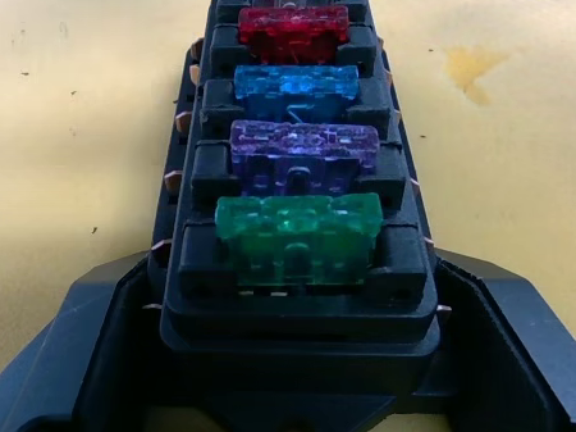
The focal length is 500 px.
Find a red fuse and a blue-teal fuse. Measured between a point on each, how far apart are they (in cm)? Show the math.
Red fuse: at (291, 35), depth ~ 10.6 cm
Blue-teal fuse: at (291, 92), depth ~ 9.1 cm
Offset across the image ~ 1.7 cm
Depth offset = 10.6 - 9.1 = 1.5 cm
Total distance = sqrt(offset across the image**2 + depth offset**2) = sqrt(1.7**2 + 1.5**2) = 2.3 cm
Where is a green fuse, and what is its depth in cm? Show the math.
Pixel: (316, 239)
Edges: (223, 241), (376, 238)
Span in the image = sqrt((376 - 223)**2 + (241 - 238)**2) = 153 px
True span ~ 2.0 cm
Distance = focal length * true span / span in the image = 500 * 2.0 / 153 = 6.5 cm
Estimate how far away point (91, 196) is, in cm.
11.5
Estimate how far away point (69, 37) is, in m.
0.160
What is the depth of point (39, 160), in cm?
12.3
